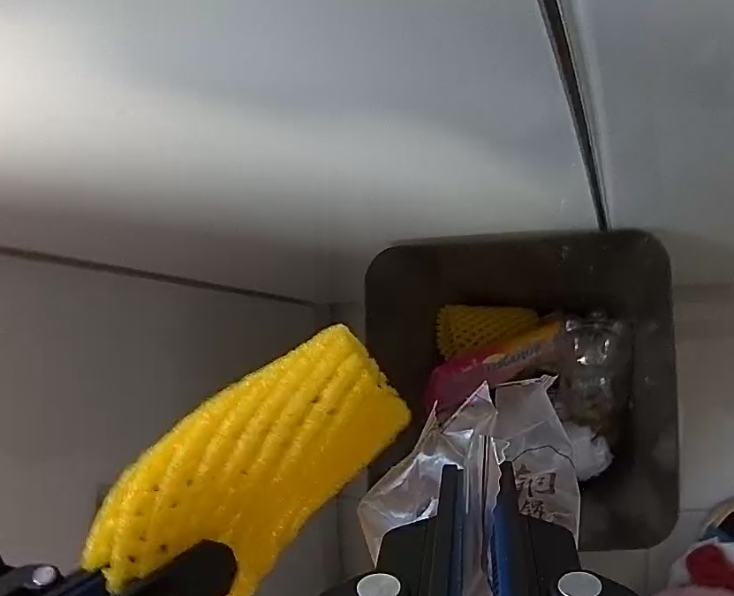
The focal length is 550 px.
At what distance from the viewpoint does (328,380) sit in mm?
132

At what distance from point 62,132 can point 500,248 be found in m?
0.270

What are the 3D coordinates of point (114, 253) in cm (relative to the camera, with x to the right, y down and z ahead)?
(-19.2, -3.6, 37.9)

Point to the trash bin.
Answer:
(652, 388)

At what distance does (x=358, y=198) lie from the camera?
273mm

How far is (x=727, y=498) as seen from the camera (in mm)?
520

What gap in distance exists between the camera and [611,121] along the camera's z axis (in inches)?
6.58

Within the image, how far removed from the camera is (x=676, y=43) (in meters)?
0.115

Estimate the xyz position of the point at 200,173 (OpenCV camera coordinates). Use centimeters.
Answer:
(-7.6, -5.6, 23.3)

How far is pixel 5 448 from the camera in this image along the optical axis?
32.2 cm

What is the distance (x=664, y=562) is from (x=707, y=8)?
664 millimetres

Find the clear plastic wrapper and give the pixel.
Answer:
(412, 494)

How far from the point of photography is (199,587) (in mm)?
119

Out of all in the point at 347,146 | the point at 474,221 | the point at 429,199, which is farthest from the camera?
the point at 474,221

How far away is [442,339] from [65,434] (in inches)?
12.67

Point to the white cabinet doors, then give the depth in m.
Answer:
(206,34), 0.127 m

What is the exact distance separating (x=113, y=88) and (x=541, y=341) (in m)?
0.369

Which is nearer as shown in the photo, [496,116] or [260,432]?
[260,432]

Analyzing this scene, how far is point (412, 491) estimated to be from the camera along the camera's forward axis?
14.0 cm

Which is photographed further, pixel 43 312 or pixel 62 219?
pixel 43 312
